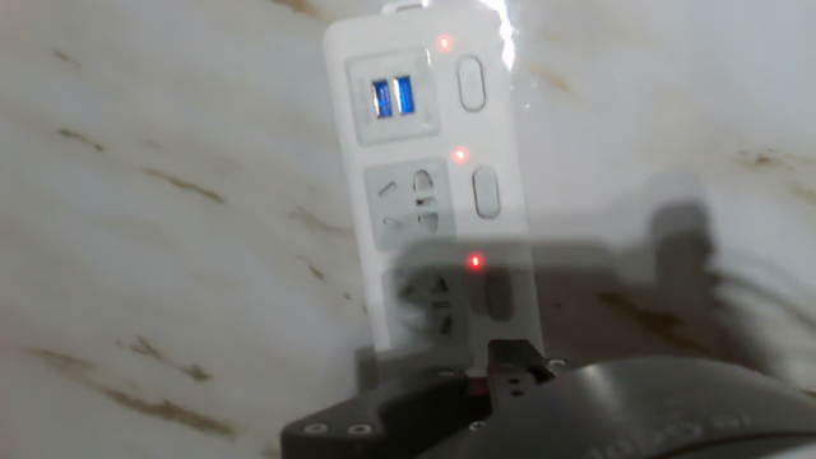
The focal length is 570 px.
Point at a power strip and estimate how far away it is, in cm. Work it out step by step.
Position in the image: (417, 69)
Opposite edges: (352, 201), (519, 174)
Apparent size = √((519 − 352)² + (201 − 174)²) = 169 px
Real size ≈ 6.8 cm
Depth = focal length × real size / apparent size = 570 × 6.8 / 169 = 22.9 cm
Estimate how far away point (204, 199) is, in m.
0.266
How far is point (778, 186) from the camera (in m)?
0.250
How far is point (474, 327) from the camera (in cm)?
23.6
